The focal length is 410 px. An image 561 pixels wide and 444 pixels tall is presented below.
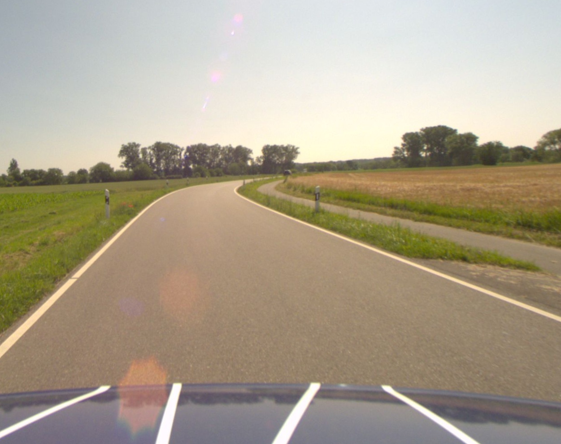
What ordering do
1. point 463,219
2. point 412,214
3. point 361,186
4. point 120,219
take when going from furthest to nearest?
point 361,186 > point 412,214 > point 463,219 > point 120,219

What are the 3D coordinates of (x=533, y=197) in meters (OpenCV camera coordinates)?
(9.48, -1.12, 19.07)

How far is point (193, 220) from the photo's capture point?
14.4 meters

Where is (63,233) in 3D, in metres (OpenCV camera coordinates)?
(-8.69, 0.56, 14.98)

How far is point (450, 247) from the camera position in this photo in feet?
31.5

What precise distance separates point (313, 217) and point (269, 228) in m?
2.26

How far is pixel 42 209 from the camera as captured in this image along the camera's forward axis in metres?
25.8

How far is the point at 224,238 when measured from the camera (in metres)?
10.6

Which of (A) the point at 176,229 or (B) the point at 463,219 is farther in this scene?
(B) the point at 463,219

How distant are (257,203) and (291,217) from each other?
7.36 metres

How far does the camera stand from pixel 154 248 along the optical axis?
907 cm

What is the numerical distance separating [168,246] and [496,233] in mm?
8446

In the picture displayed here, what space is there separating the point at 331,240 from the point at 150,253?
442 cm

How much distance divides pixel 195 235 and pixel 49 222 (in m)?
12.6

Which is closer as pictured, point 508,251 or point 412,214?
point 508,251

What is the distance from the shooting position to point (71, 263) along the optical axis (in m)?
6.83

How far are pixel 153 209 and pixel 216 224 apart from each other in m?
6.01

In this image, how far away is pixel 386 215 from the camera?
17.4 metres

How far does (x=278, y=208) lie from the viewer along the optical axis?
1820cm

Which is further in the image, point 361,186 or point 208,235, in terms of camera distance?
point 361,186

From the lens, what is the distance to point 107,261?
7.64m

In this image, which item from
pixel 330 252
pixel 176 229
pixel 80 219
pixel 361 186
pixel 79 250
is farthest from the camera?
pixel 361 186

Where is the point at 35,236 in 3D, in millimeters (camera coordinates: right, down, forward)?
(-9540, 674, 14270)
